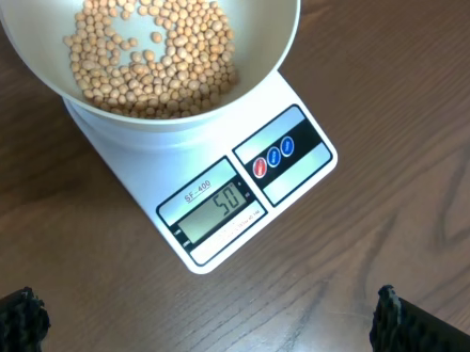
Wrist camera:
1. how much do i slide the jaws over and up or down so they're lined up on the white bowl located at 36,20
10.5 centimeters left; 7.4 centimeters up
2. Fingertips to the white scale located at 213,177: how far?
Around 17.1 centimeters
3. What advance is still needed to bring the fingertips level with the white bowl located at 36,20?
Around 16.0 centimeters
